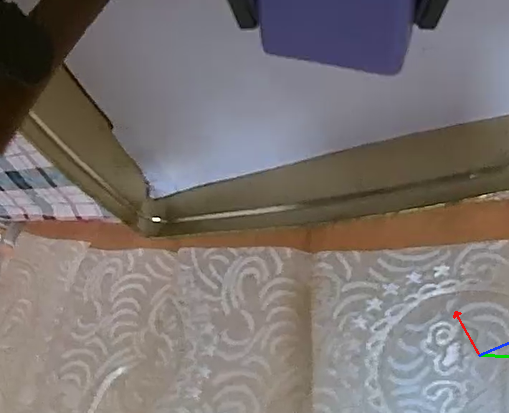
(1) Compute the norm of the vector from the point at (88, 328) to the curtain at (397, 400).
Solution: 21cm
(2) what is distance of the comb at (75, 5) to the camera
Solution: 13cm
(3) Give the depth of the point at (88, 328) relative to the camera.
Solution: 29cm
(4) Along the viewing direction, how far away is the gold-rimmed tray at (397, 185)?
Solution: 20cm
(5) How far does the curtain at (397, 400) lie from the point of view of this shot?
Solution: 20cm
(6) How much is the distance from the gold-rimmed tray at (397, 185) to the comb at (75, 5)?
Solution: 16cm
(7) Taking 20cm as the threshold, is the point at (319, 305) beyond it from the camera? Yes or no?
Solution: Yes
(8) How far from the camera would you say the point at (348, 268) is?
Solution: 26cm
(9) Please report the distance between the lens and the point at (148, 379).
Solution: 26cm
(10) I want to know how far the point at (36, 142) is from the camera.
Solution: 19cm
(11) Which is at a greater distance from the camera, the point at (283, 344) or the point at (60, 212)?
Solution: The point at (60, 212)
